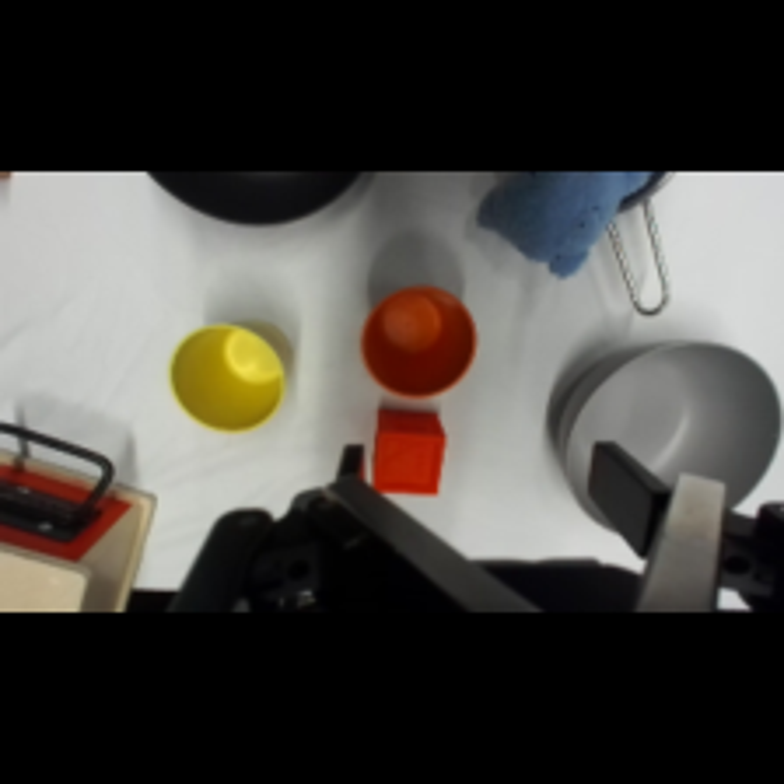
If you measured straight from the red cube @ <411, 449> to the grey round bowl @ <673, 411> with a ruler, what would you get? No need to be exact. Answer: I get 25 cm.
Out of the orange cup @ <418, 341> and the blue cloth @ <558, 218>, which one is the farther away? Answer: The orange cup.
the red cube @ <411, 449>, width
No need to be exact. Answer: Roughly 6 cm.
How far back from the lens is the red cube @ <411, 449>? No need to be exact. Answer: 35 cm.
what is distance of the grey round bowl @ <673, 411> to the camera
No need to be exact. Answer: The depth is 40 cm.
